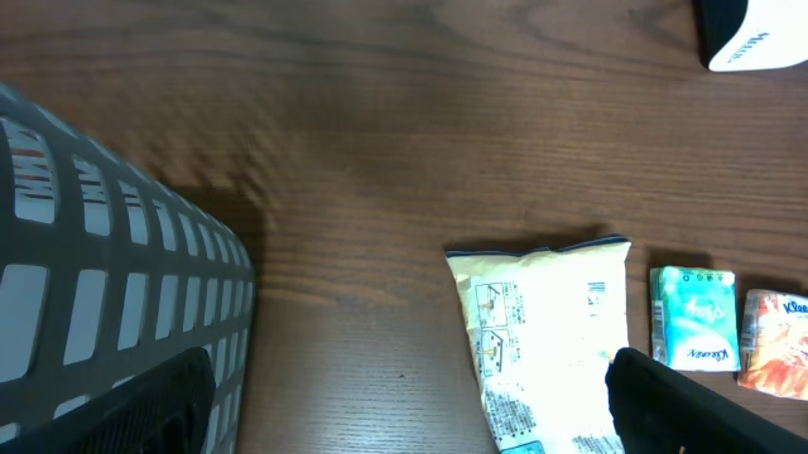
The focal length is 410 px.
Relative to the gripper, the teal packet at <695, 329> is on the right.
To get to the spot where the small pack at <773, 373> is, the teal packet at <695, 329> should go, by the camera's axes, 2.2 inches right, 1.3 inches down and 0.0 inches forward.
